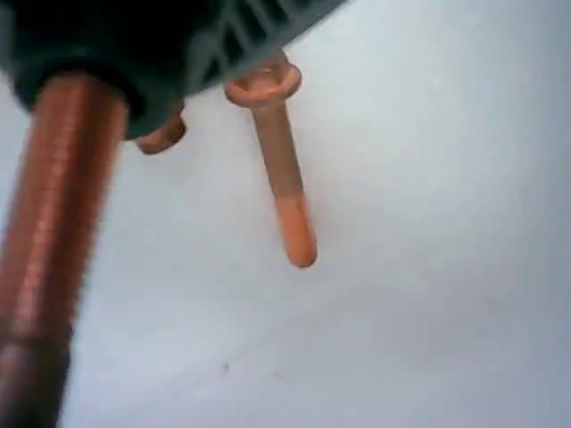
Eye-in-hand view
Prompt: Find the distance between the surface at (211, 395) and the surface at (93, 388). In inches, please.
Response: 2.5 inches

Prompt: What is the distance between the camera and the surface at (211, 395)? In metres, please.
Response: 0.213 metres

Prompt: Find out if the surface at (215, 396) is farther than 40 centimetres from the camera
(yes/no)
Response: no

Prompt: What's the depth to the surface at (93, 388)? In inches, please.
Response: 8.5 inches

